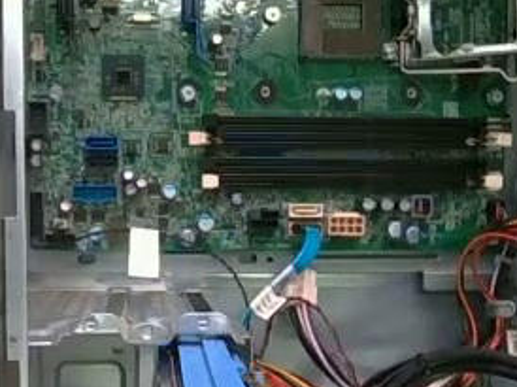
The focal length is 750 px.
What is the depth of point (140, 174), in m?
0.37
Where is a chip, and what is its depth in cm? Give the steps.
Location: (340, 8)
Endpoints: (300, 17), (382, 17)
Size in the image = 382 - 300 = 82 px
Actual size: about 4.1 cm
Depth = focal length * actual size / size in the image = 750 * 4.1 / 82 = 37.5 cm
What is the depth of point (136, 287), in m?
0.36
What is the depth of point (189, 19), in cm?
36.9
